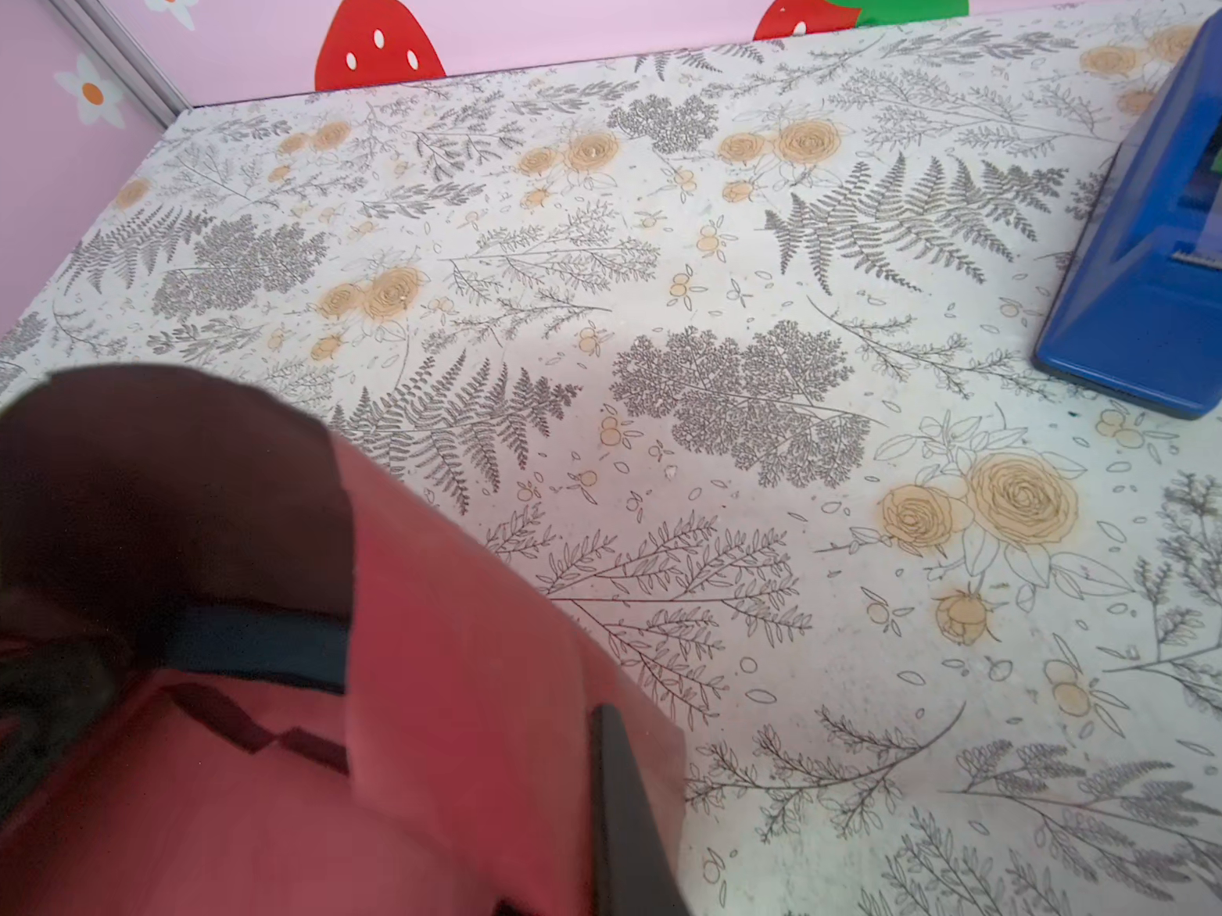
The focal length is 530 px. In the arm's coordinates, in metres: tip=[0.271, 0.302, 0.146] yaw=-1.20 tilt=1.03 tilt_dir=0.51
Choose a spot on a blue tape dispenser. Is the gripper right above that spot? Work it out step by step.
Blue tape dispenser: at (1193, 272)
Where the gripper would land: (668, 758)
Gap right in the picture ≈ 0.202 m
Gap up in the picture ≈ 0.132 m
Picture right, in the arm's axes = (cos(yaw), sin(yaw)) = (cos(-1.20), sin(-1.20)) = (0.362, -0.932)
Picture up, in the arm's axes = (-sin(yaw), cos(yaw)) = (0.932, 0.362)
Move = gap right · picture right + gap up · picture up = 0.202 · (0.362, -0.932) + 0.132 · (0.932, 0.362) = (0.196, -0.140) m
Goal = tip + move = (0.271, 0.302) + (0.196, -0.140) = (0.467, 0.162) m
Distance to move = √(0.196² + (-0.140)²) = 0.241 m
Lined up (within 0.02 m)? 0.241 ≥ 0.02, so no
